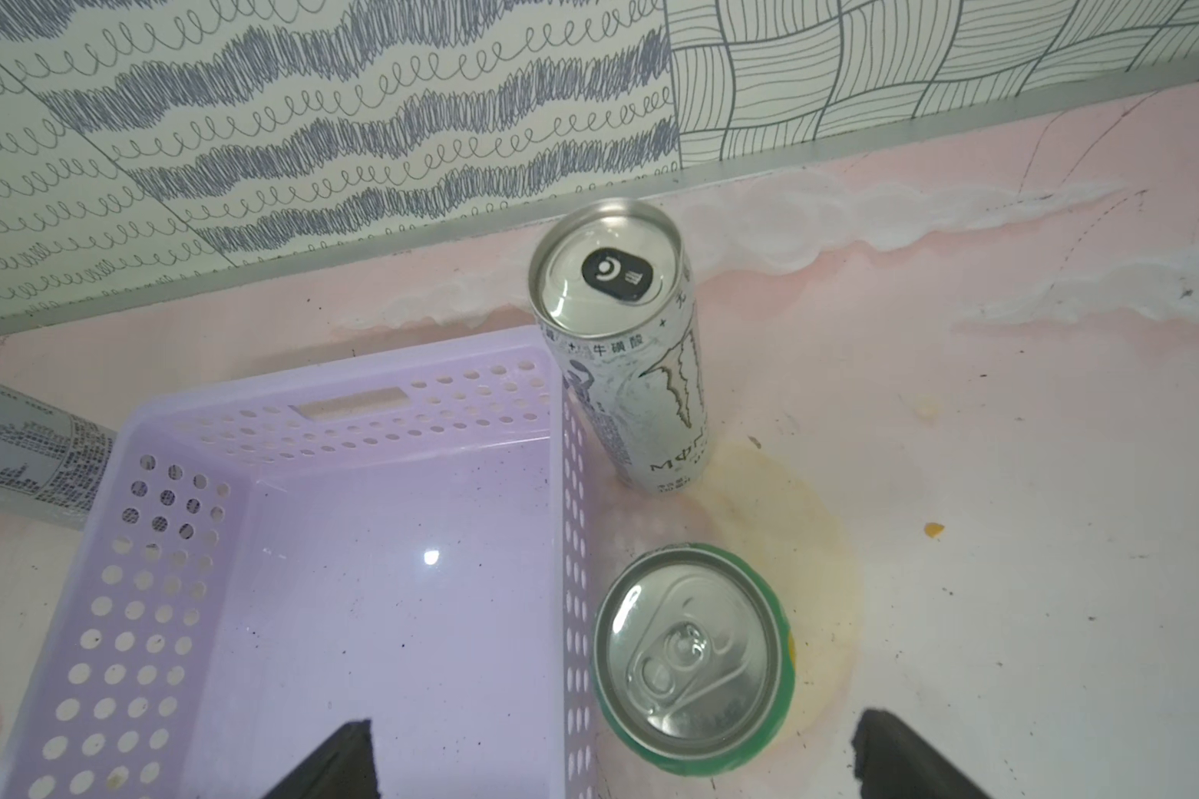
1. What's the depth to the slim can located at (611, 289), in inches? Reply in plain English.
The camera sees the slim can located at (611, 289) at a depth of 6.6 inches.
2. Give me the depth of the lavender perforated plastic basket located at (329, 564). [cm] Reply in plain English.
The lavender perforated plastic basket located at (329, 564) has a depth from the camera of 31.8 centimeters.
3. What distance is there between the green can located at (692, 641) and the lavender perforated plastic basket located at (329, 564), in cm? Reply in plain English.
The green can located at (692, 641) and the lavender perforated plastic basket located at (329, 564) are 25.8 centimeters apart.
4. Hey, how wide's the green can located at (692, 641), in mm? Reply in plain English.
In reality, the green can located at (692, 641) is 58 millimeters wide.
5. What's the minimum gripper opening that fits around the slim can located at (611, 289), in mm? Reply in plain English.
The span of the slim can located at (611, 289) from edge to edge is 48 millimeters.
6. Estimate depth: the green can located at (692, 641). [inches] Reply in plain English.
The estimated depth of the green can located at (692, 641) from the camera is 6.0 inches.
